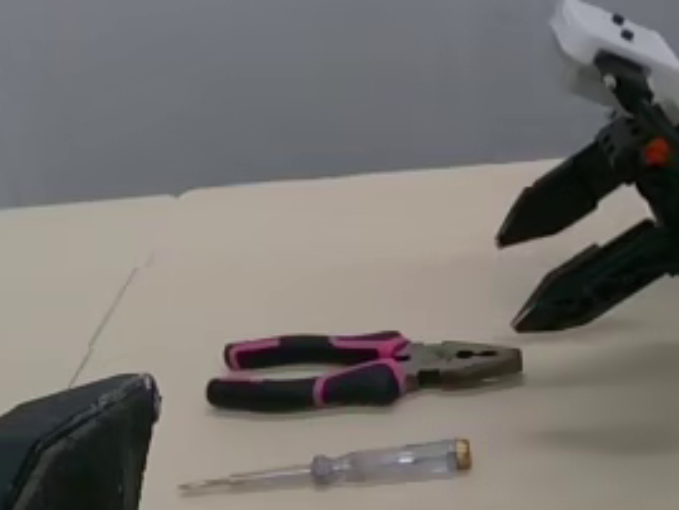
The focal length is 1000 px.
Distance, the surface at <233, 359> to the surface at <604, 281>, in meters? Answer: 0.197 m
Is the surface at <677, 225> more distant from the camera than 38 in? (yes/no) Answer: No
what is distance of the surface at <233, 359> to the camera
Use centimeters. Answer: 51.7 cm
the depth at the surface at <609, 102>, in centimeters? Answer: 38.9 cm
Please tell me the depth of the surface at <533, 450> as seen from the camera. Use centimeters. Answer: 42.8 cm
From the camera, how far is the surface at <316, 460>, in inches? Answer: 17.1 in
